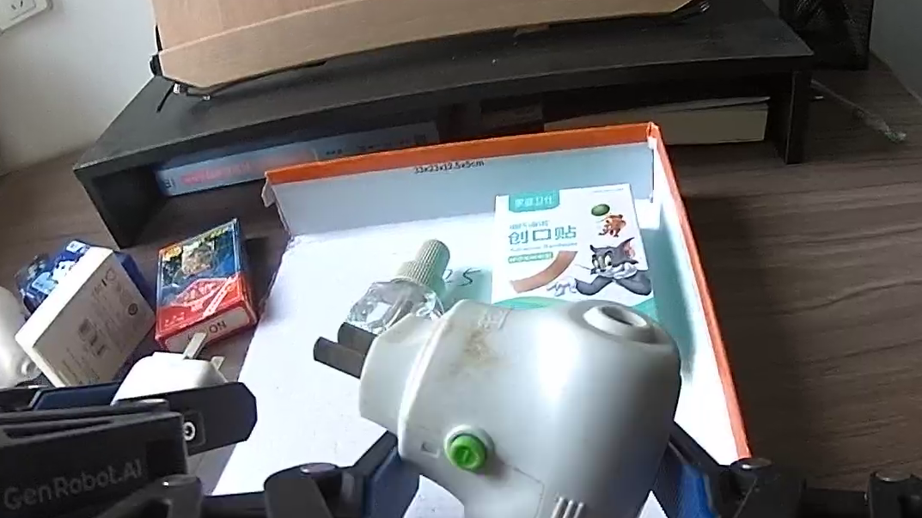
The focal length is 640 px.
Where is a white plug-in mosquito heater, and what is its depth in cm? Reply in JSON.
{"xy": [536, 437], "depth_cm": 10.7}
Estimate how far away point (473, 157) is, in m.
0.35
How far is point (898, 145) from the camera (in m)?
0.38
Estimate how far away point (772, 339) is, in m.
0.28
